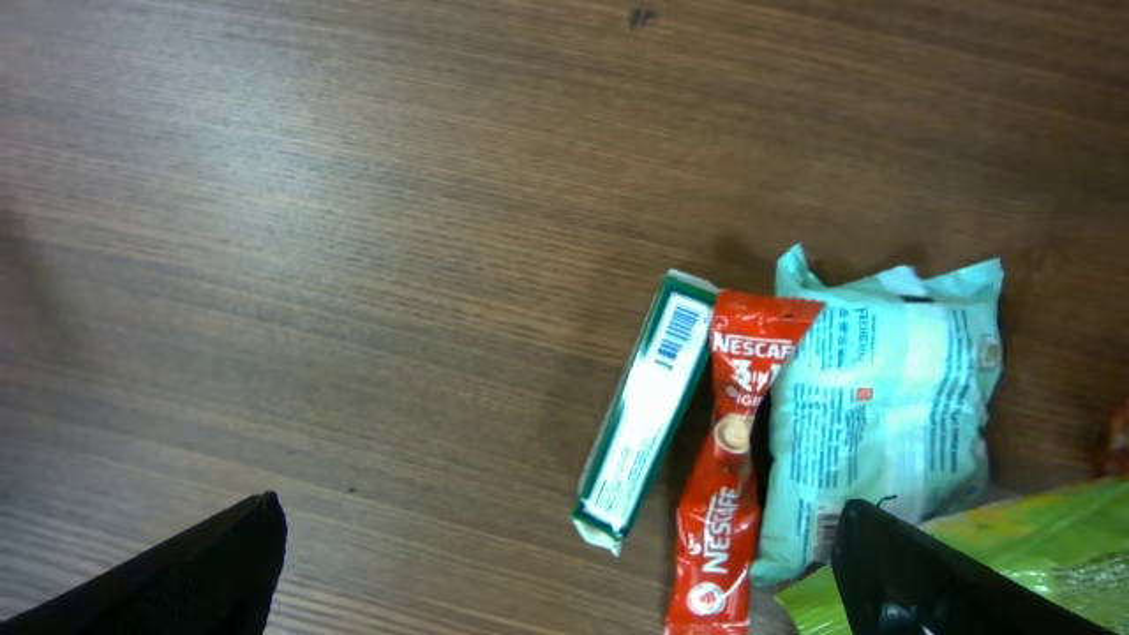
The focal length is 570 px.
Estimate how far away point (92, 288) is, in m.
0.25
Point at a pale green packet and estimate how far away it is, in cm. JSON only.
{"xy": [884, 387], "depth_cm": 19.2}
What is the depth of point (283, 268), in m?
0.24
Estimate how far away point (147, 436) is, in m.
0.25
